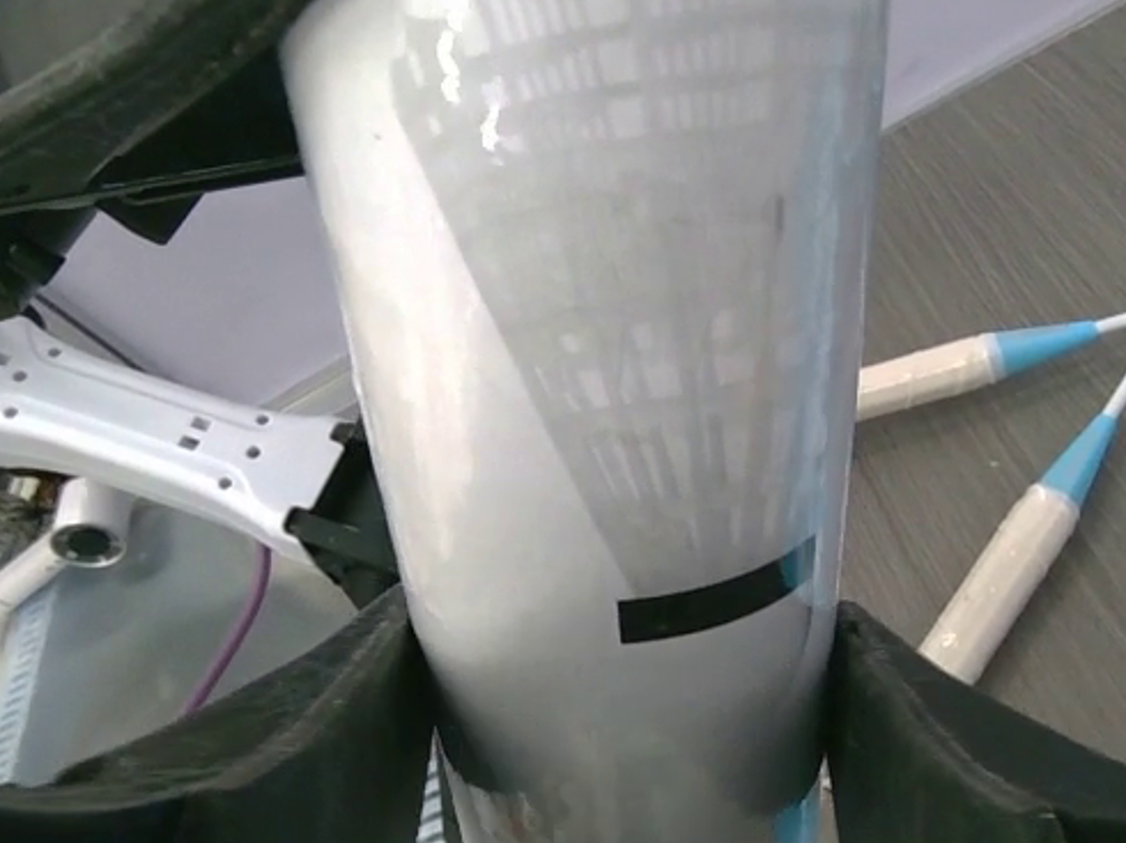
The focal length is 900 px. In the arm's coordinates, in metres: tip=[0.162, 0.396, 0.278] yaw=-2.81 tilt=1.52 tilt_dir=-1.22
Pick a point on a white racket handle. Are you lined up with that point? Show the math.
White racket handle: at (1030, 538)
Where the gripper would land if it went straight down: (632, 612)
Offset right in the image ≈ 0.071 m
Offset up in the image ≈ 0.139 m
Image right, in the arm's axes = (cos(yaw), sin(yaw)) = (cos(-2.81), sin(-2.81)) = (-0.946, -0.326)
Image up, in the arm's axes = (-sin(yaw), cos(yaw)) = (0.326, -0.946)
Move = offset right * image right + offset up * image up = 0.071 * (-0.946, -0.326) + 0.139 * (0.326, -0.946) = (-0.022, -0.155) m
New position = tip + move = (0.162, 0.396) + (-0.022, -0.155) = (0.140, 0.241) m
Distance to move = sqrt((-0.022)^2 + (-0.155)^2) = 0.157 m
Lined up (within 0.02 m)? 0.157 >= 0.02, so no
